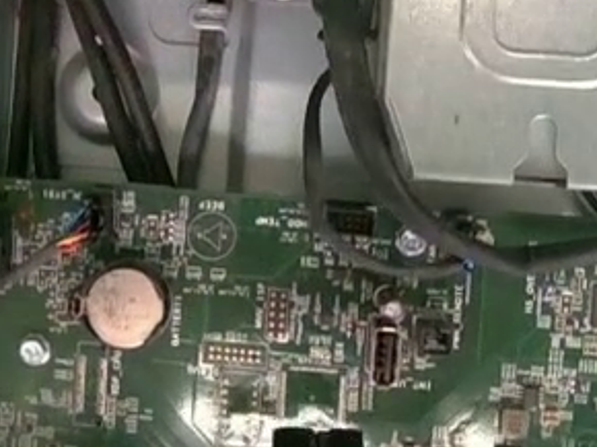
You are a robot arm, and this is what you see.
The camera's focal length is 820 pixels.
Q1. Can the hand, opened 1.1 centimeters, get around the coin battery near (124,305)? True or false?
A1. False.

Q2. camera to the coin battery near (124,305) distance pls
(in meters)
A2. 0.204 meters.

